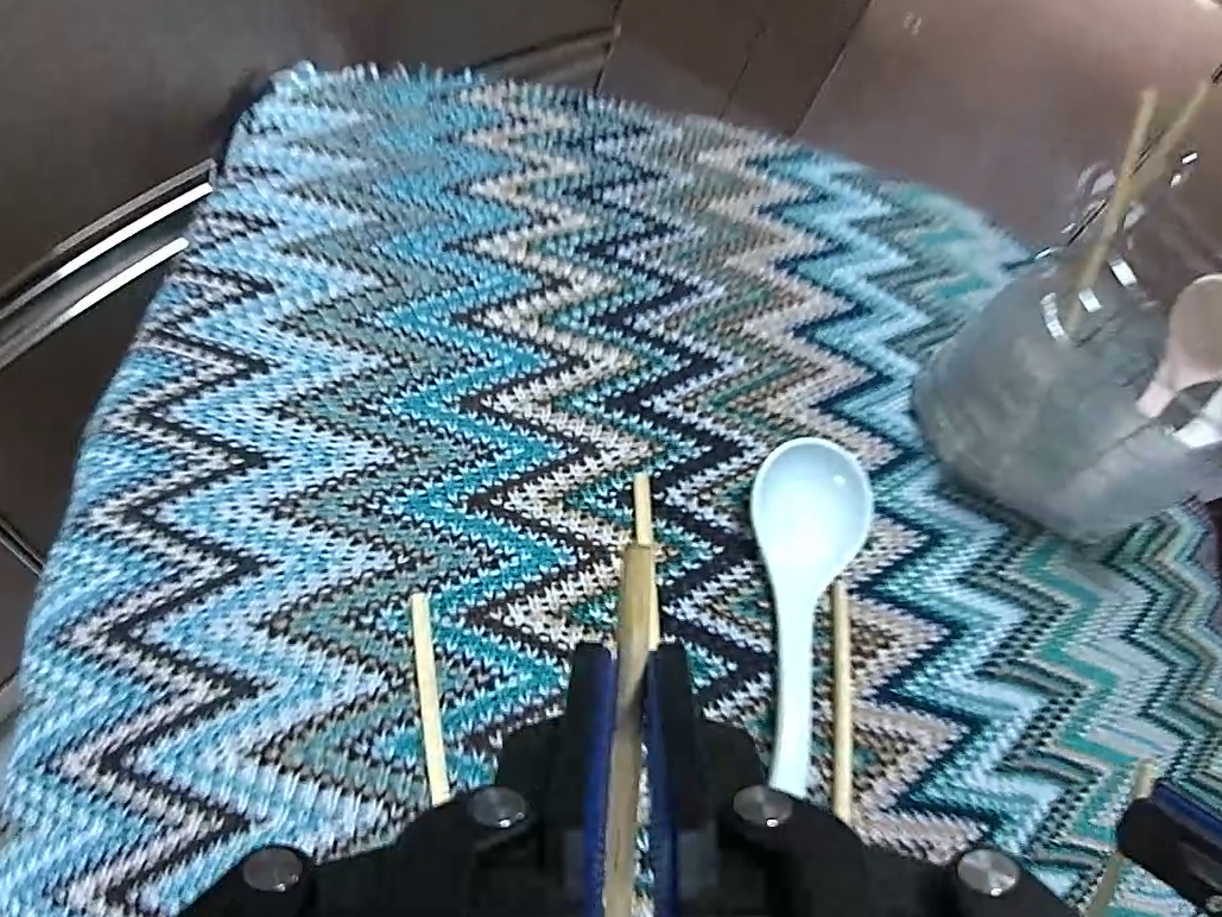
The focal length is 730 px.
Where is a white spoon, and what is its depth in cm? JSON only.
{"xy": [809, 489], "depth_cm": 26.4}
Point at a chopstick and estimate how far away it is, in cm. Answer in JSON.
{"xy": [419, 602], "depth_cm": 21.7}
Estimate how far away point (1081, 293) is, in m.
0.247
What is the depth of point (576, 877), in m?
0.072
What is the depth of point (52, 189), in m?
0.243
